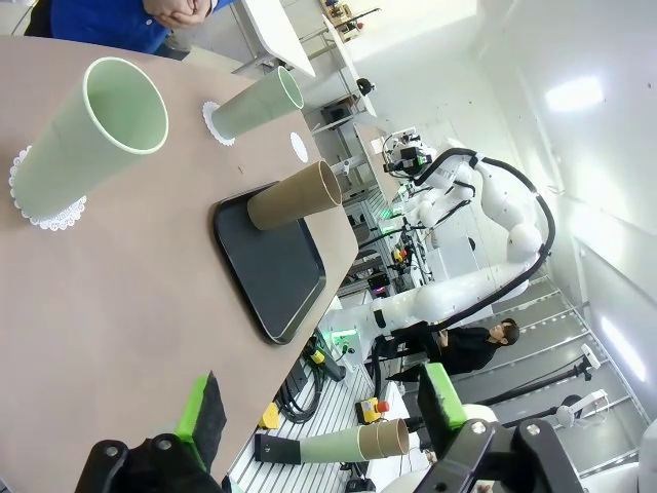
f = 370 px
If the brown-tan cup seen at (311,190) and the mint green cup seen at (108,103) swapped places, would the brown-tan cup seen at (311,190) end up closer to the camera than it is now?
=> yes
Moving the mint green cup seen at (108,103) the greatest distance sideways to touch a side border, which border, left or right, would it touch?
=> right
